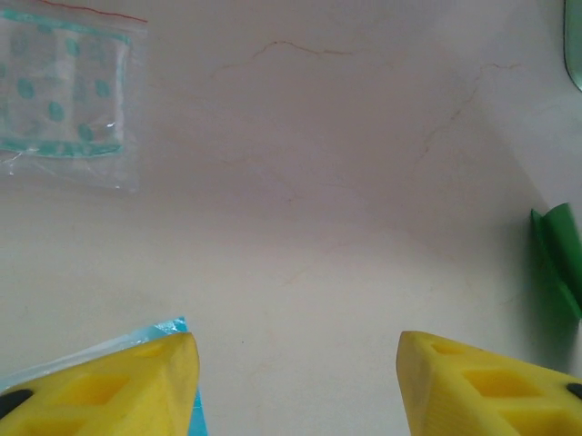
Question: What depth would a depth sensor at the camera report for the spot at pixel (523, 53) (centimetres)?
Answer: 40.7 centimeters

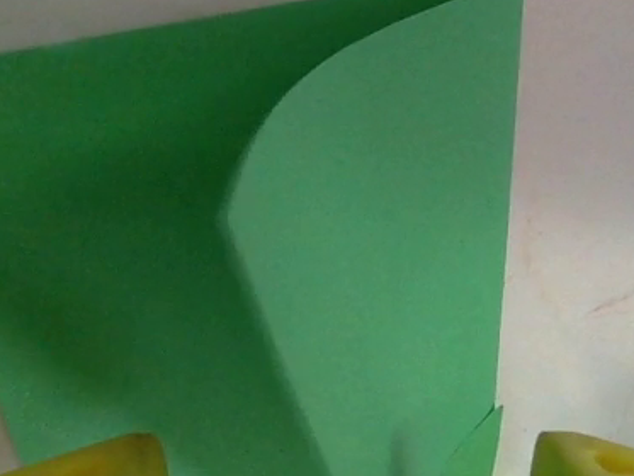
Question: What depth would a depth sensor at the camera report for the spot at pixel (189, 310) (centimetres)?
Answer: 10.6 centimeters

